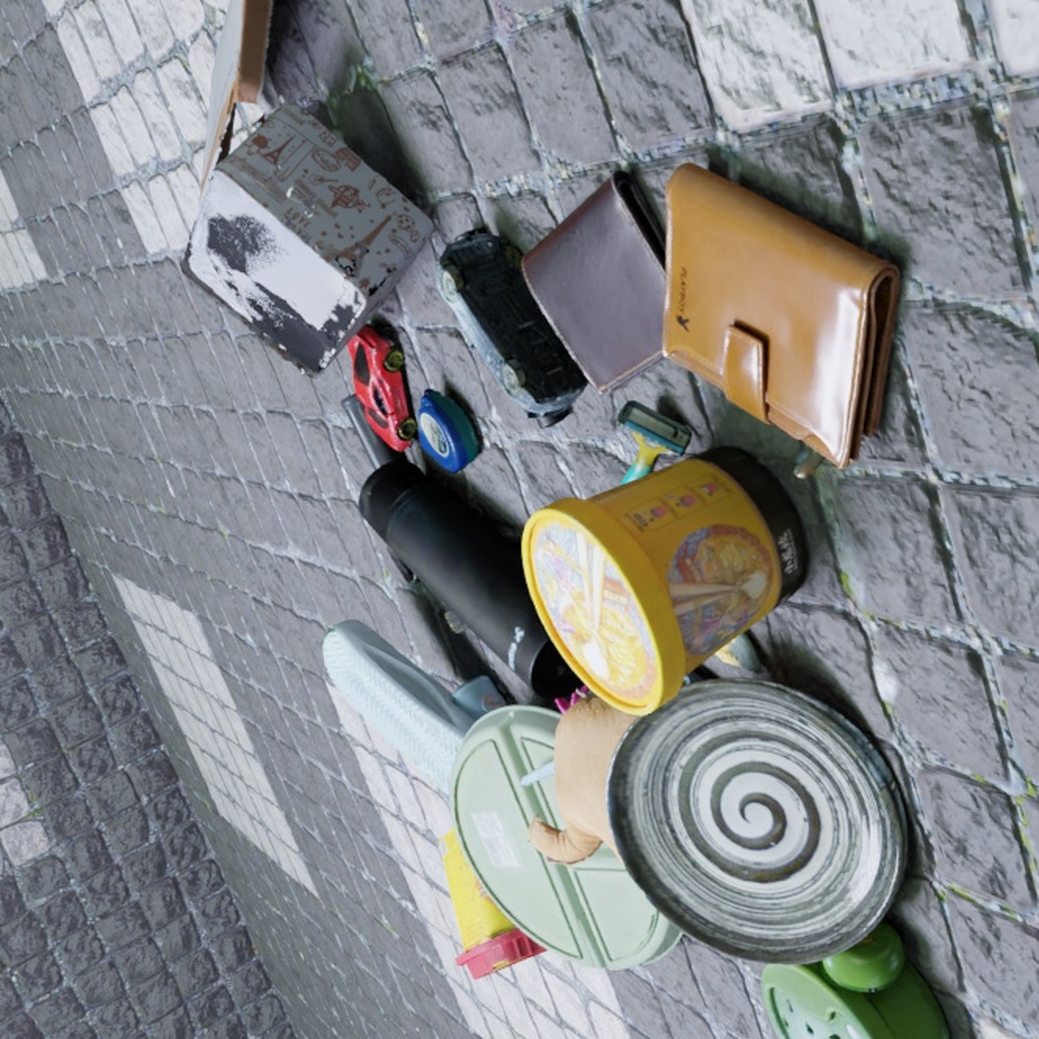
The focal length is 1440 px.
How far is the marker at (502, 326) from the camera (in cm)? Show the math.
Opposite edges: (462, 234), (557, 423)
Physical size parallel to the image plane ≈ 13.2 cm
Size in pixels = sqrt((557 - 462)^2 + (423 - 234)^2) = 212 px
Depth = focal length * physical size / size in pixels = 1440 * 13.2 / 212 = 89.7 cm
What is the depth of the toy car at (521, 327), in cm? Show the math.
Opposite edges: (462, 234), (560, 420)
Physical size parallel to the image plane ≈ 12.6 cm
Size in pixels = sqrt((560 - 462)^2 + (420 - 234)^2) = 210 px
Depth = focal length * physical size / size in pixels = 1440 * 12.6 / 210 = 86.4 cm
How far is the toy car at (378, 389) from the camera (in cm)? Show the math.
Opposite edges: (370, 323), (391, 450)
Physical size parallel to the image plane ≈ 9.9 cm
Size in pixels = sqrt((391 - 370)^2 + (450 - 323)^2) = 129 px
Depth = focal length * physical size / size in pixels = 1440 * 9.9 / 129 = 110.5 cm
